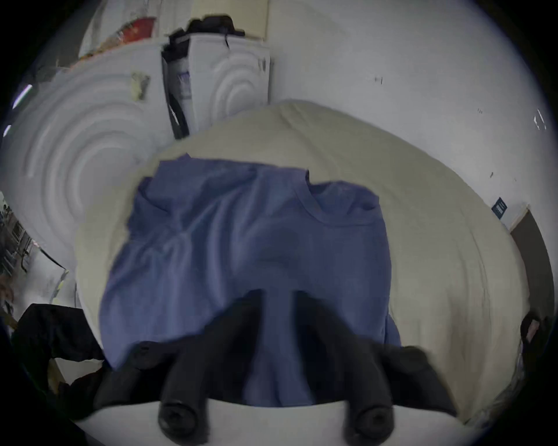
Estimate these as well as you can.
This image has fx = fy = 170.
Operator: i need the depth for point (187, 313)
Round it.
Robot: Close to 5 inches.
Operator: distance point (187, 313) and point (180, 246)
Round it.
Robot: About 3 inches.
Operator: Check: point (196, 269) nearer than 12 inches to camera? Answer yes or no.
Robot: Yes.
